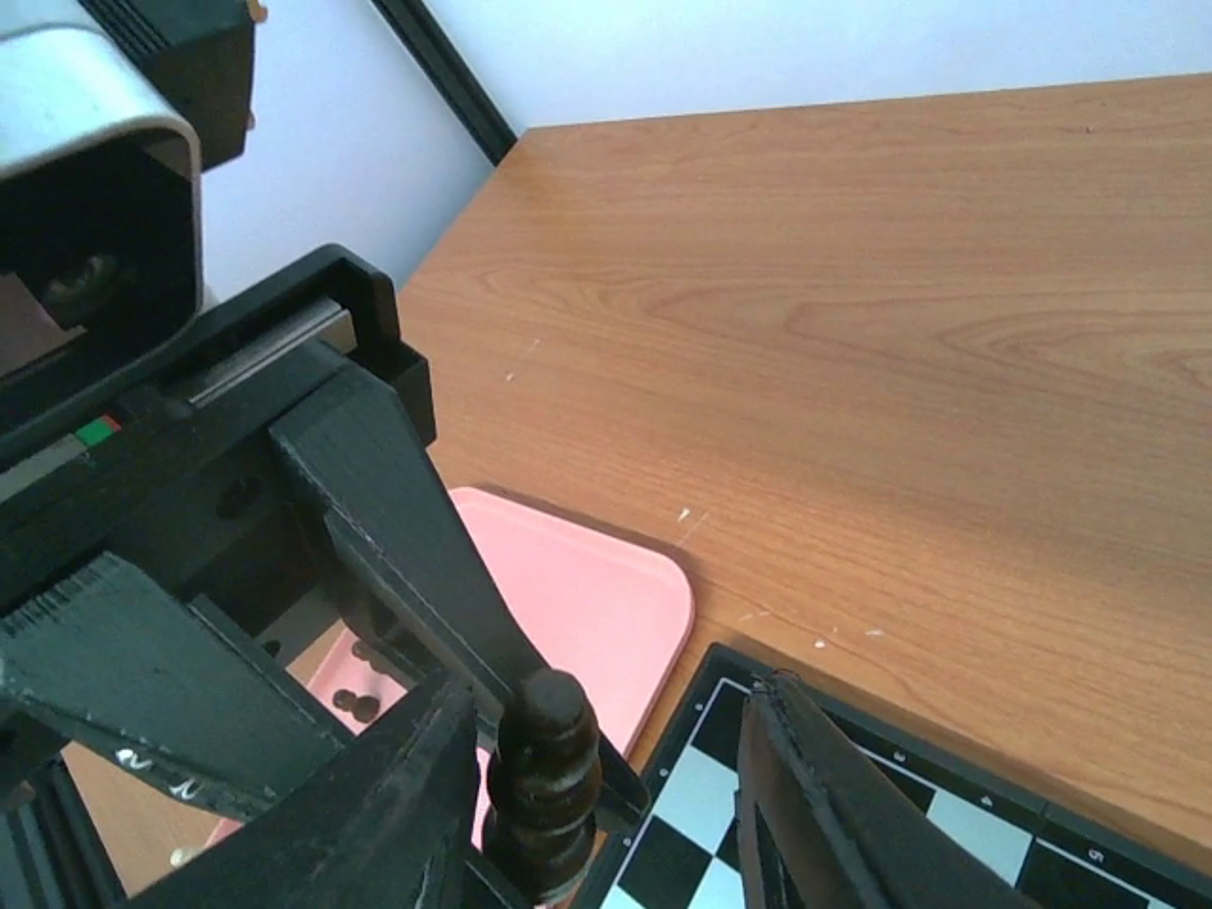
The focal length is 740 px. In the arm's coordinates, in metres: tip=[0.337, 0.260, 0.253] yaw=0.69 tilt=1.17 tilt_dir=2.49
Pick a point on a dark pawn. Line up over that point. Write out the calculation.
Dark pawn: pixel (544, 767)
Spot straight below the gripper: (615, 715)
Offset right in the picture ≈ -0.006 m
Offset up in the picture ≈ -0.008 m
Picture right, in the arm's axes = (cos(yaw), sin(yaw)) = (cos(0.69), sin(0.69)) = (0.771, 0.637)
Picture up, in the arm's axes = (-sin(yaw), cos(yaw)) = (-0.637, 0.771)
Move = offset right × picture right + offset up × picture up = -0.006 × (0.771, 0.637) + (-0.008) × (-0.637, 0.771) = (0.000, -0.010) m
Goal = tip + move = (0.337, 0.260) + (0.000, -0.010) = (0.337, 0.250) m
Length of the move = √(0.000² + (-0.010)²) = 0.010 m
Lined up already (within 0.02 m)? 0.010 < 0.02, so yes
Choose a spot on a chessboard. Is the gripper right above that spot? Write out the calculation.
Chessboard: pixel (1063, 860)
Spot straight below the gripper: (615, 715)
Offset right in the picture ≈ 0.046 m
Offset up in the picture ≈ 0.013 m (measured in the arm's xy plane; from this camera angle, the point appears below the landing spot)
Picture right, in the arm's axes = (cos(yaw), sin(yaw)) = (cos(0.69), sin(0.69)) = (0.771, 0.637)
Picture up, in the arm's axes = (-sin(yaw), cos(yaw)) = (-0.637, 0.771)
Move = offset right × picture right + offset up × picture up = 0.046 × (0.771, 0.637) + 0.013 × (-0.637, 0.771) = (0.027, 0.039) m
Goal = tip + move = (0.337, 0.260) + (0.027, 0.039) = (0.364, 0.299) m
Length of the move = √(0.027² + 0.039²) = 0.047 m
Lined up (within 0.02 m)? 0.047 ≥ 0.02, so no
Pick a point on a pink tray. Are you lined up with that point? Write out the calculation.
Pink tray: pixel (603, 605)
Spot straight below the gripper: (615, 715)
Offset right in the picture ≈ -0.134 m
Offset up in the picture ≈ 0.149 m
Picture right, in the arm's axes = (cos(yaw), sin(yaw)) = (cos(0.69), sin(0.69)) = (0.771, 0.637)
Picture up, in the arm's axes = (-sin(yaw), cos(yaw)) = (-0.637, 0.771)
Move = offset right × picture right + offset up × picture up = -0.134 × (0.771, 0.637) + 0.149 × (-0.637, 0.771) = (-0.198, 0.030) m
Goal = tip + move = (0.337, 0.260) + (-0.198, 0.030) = (0.139, 0.290) m
Length of the move = √((-0.198)² + 0.030²) = 0.200 m
Lined up (within 0.02 m)? 0.200 ≥ 0.02, so no
